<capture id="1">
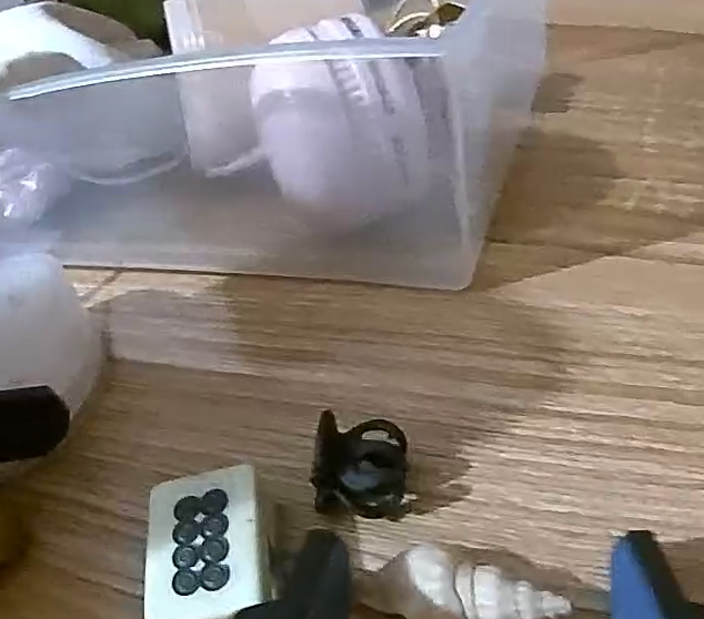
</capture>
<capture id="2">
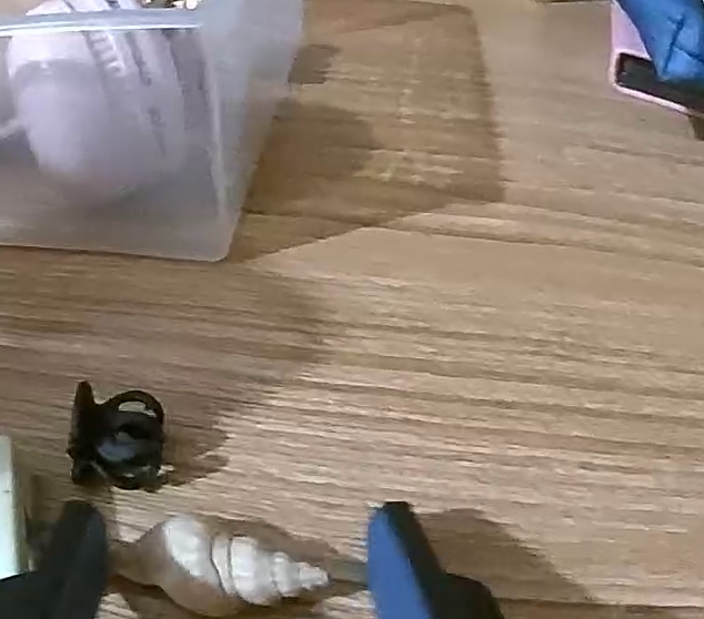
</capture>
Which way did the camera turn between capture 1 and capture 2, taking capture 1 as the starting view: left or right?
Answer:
Right.
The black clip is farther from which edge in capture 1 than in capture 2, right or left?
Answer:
Left.
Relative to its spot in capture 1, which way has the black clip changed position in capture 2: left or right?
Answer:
Left.
